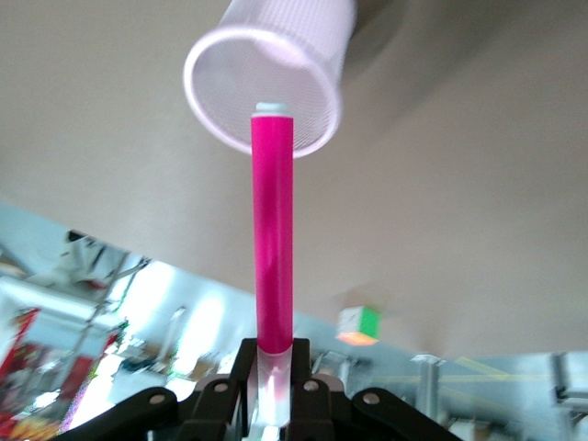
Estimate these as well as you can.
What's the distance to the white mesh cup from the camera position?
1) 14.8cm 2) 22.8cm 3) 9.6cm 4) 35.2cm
2) 22.8cm
